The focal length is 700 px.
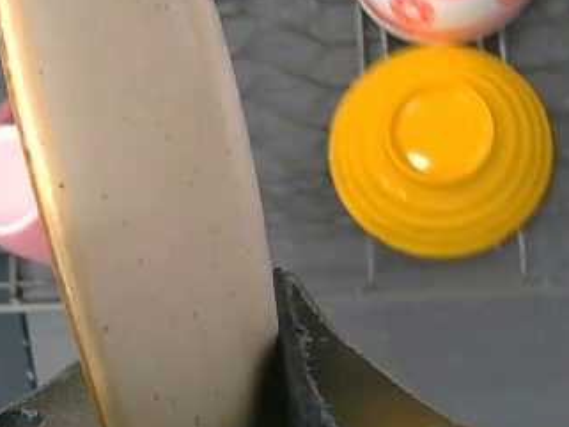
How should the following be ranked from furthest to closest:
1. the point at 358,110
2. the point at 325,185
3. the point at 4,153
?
1. the point at 325,185
2. the point at 358,110
3. the point at 4,153

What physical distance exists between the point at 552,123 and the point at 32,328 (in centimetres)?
35.7

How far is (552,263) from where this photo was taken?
406 mm

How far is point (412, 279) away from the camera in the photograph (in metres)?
0.420

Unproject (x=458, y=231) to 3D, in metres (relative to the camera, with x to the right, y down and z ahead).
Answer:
(0.095, 0.010, 0.385)

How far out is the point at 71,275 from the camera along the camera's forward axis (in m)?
0.069

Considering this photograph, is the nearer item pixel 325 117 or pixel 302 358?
pixel 302 358

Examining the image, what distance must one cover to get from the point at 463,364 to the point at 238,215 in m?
0.335

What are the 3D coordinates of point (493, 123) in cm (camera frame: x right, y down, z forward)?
(10.9, -4.7, 36.7)

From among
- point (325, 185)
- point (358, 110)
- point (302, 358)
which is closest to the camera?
point (302, 358)

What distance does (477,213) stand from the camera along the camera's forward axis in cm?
37.9

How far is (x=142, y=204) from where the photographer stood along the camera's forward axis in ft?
0.265

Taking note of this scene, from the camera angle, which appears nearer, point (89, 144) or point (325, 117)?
point (89, 144)

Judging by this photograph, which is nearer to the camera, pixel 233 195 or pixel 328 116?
pixel 233 195

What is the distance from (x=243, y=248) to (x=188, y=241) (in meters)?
0.017

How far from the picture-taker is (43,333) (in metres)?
0.463

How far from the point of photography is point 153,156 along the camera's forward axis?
0.279 ft

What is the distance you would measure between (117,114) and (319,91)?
372 millimetres

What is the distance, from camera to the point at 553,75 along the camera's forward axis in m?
0.417

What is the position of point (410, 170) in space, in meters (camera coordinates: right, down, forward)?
(0.066, -0.022, 0.369)

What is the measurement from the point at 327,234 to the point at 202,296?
343 millimetres

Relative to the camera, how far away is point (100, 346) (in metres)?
0.071
